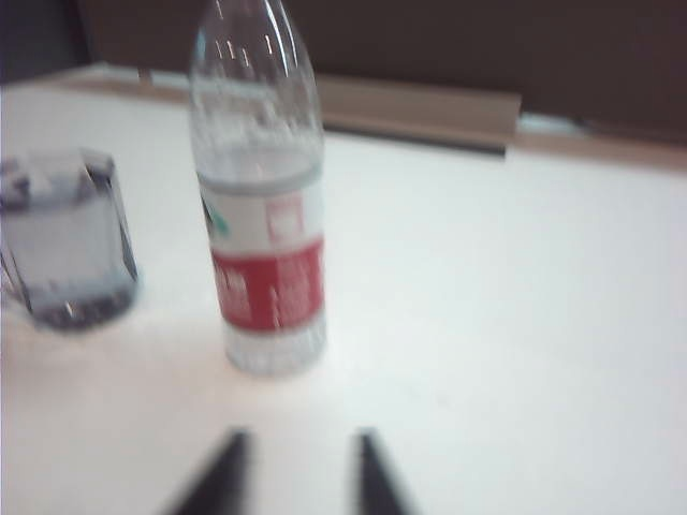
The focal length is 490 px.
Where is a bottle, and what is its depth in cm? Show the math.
Pixel: (263, 215)
Endpoints: (198, 188), (320, 186)
Apparent size = √((320 − 198)² + (188 − 186)²) = 122 px
Actual size ≈ 5.9 cm
Distance = focal length × actual size ÷ apparent size = 490 × 5.9 ÷ 122 = 23.7 cm
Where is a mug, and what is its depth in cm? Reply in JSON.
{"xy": [64, 241], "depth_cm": 28.6}
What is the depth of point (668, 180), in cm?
55.3
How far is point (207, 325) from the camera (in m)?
0.332
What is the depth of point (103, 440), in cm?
25.2
